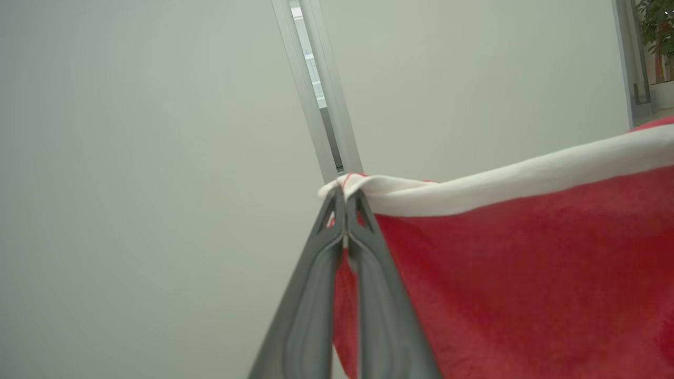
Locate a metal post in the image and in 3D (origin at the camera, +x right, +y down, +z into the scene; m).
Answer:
(321, 95), at (-0.030, -0.168, 0.494)

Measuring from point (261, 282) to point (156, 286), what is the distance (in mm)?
174

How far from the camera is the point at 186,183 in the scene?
1.413 ft

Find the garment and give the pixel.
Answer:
(526, 274)

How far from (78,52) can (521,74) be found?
876mm

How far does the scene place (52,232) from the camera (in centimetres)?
38.9

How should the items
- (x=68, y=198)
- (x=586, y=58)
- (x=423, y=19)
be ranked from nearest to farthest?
(x=68, y=198), (x=423, y=19), (x=586, y=58)

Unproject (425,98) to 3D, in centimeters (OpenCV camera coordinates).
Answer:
(18.9, -18.1, 55.0)

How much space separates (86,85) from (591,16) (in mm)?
1149

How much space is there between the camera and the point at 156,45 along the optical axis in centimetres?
39.6

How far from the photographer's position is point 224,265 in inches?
17.95

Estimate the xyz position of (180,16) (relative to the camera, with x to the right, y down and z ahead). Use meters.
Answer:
(-0.251, -0.267, 0.400)

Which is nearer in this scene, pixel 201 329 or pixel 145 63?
pixel 145 63

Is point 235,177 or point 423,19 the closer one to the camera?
point 235,177

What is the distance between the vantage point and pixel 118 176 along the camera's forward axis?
404 millimetres

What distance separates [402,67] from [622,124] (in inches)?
27.88

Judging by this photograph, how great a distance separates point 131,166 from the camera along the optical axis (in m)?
0.407

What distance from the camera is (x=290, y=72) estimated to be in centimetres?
47.3

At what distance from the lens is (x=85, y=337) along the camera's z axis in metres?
0.410
